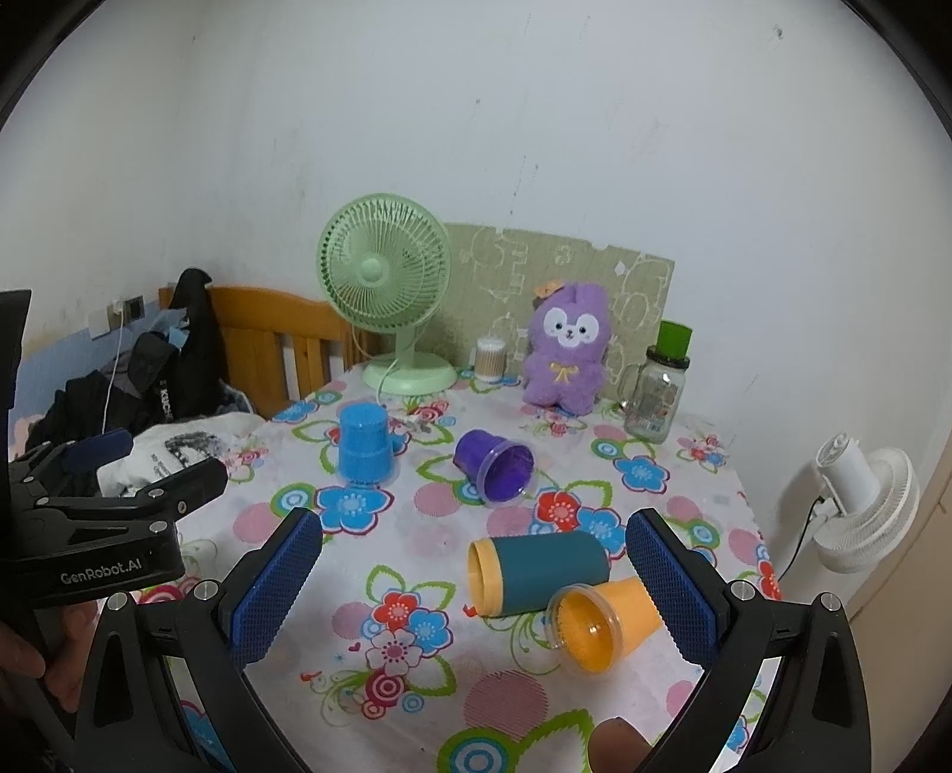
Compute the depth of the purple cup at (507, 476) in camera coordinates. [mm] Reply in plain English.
Looking through the camera, the purple cup at (507, 476) is about 408 millimetres away.
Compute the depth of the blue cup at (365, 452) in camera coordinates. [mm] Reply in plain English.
Looking through the camera, the blue cup at (365, 452) is about 380 millimetres away.
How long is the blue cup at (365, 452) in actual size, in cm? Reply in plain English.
In the real world, the longest dimension of the blue cup at (365, 452) is about 9.2 centimetres.
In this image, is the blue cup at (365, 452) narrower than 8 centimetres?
Yep
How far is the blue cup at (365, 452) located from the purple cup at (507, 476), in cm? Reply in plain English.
The Euclidean distance from the blue cup at (365, 452) to the purple cup at (507, 476) measures 16.0 centimetres.
